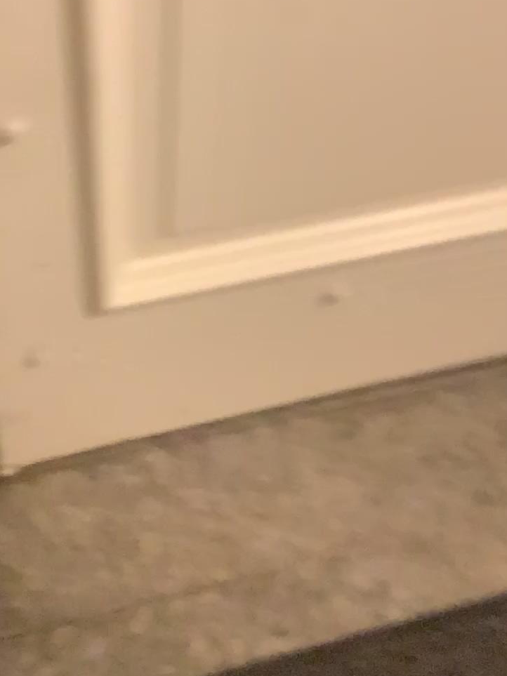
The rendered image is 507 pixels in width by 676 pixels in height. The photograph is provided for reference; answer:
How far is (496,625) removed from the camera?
1366 millimetres

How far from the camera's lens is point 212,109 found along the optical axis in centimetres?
101

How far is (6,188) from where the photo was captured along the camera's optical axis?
3.27ft

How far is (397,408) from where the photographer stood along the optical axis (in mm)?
1526

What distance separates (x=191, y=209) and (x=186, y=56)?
0.70 feet

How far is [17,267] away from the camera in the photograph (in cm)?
110

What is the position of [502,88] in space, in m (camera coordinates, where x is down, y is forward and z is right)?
(-0.26, 1.12, 0.26)

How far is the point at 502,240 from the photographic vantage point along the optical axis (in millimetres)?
1340

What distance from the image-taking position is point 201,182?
43.2 inches

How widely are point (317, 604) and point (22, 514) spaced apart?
374mm

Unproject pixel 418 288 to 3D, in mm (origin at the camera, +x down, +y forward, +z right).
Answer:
(-62, 1384, 204)

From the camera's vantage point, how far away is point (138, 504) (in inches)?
55.9

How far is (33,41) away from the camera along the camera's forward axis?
0.87 meters

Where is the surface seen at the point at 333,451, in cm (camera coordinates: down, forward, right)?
(15, 149, 10)
